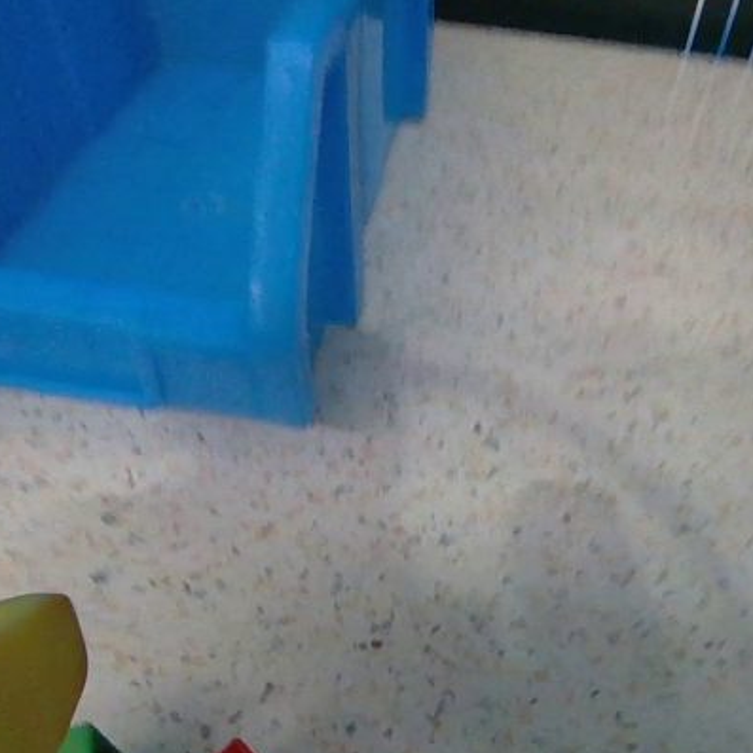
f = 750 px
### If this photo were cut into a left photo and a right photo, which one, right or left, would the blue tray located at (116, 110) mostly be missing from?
Right.

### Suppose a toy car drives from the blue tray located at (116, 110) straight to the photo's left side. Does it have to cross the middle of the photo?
No.

